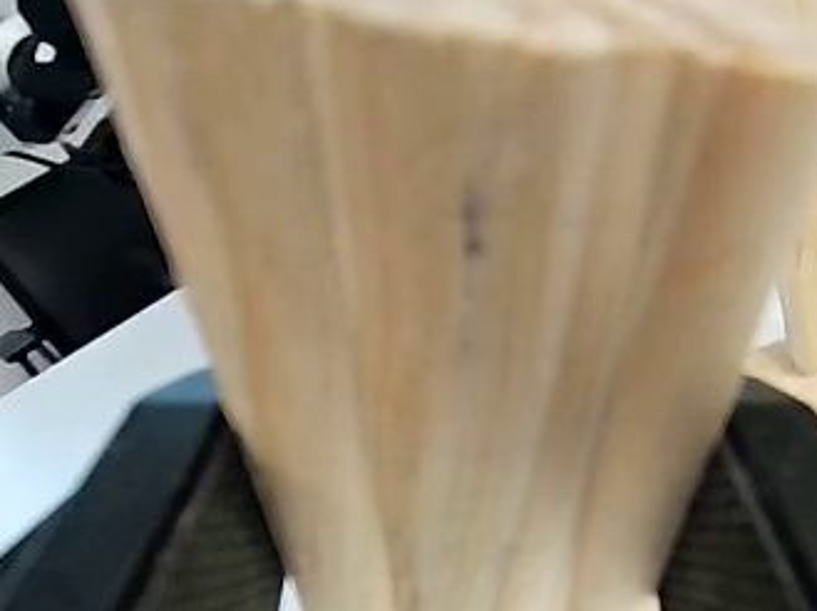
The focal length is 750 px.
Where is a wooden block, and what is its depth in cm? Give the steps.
Pixel: (418, 326)
Opposite edges: (245, 438), (793, 231)
Apparent size = √((793 - 245)² + (438 - 231)²) = 586 px
Physical size ≈ 4.9 cm
Distance = focal length · physical size / apparent size = 750 · 4.9 / 586 = 6.3 cm
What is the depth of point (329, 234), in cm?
5.7
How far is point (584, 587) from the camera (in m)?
0.08
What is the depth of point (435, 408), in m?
0.06
